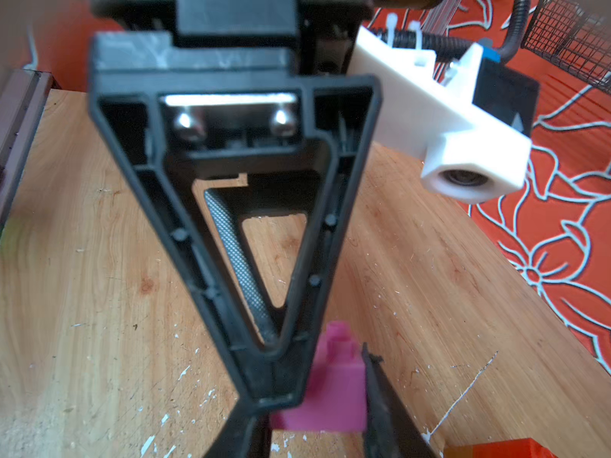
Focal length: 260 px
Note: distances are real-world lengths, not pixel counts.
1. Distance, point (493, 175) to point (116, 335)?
30.0 centimeters.
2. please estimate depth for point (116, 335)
23.7 centimeters.
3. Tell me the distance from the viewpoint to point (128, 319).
24.7 centimeters.
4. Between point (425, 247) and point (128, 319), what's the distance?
42.0 centimeters.
